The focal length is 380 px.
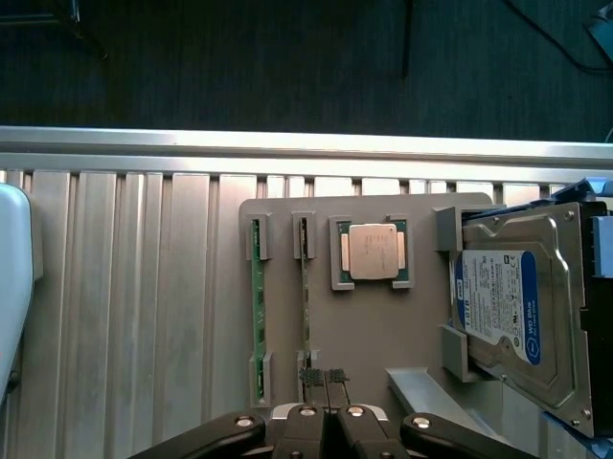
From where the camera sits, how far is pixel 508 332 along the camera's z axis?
0.217 m

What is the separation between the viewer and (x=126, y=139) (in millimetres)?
318

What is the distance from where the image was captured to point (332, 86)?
46.89 inches

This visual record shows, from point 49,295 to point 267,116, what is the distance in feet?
3.178

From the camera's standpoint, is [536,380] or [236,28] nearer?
[536,380]

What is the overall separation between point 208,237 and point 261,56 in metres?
1.047

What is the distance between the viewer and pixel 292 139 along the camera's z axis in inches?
12.60

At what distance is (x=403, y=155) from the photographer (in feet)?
1.050

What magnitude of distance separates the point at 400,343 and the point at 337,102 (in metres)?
1.017

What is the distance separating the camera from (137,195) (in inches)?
12.45

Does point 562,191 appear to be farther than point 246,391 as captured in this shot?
No

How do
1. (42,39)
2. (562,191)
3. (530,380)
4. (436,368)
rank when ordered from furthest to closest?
(42,39) → (436,368) → (530,380) → (562,191)

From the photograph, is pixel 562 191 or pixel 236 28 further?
pixel 236 28

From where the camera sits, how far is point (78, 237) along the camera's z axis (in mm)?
314

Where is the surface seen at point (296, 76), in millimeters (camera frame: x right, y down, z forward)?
(-29, -501, 1191)

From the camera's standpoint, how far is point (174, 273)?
0.313 meters

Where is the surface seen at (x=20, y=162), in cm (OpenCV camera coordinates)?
(-24.2, -6.1, 31.6)

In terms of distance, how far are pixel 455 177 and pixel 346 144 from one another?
97 millimetres

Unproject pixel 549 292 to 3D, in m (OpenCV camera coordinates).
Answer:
(0.117, 0.028, 0.179)

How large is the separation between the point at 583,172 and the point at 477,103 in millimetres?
1002

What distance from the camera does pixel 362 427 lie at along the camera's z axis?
10.0cm

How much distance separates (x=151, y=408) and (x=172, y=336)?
0.202 feet

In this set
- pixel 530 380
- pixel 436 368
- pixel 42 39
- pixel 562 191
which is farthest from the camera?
pixel 42 39
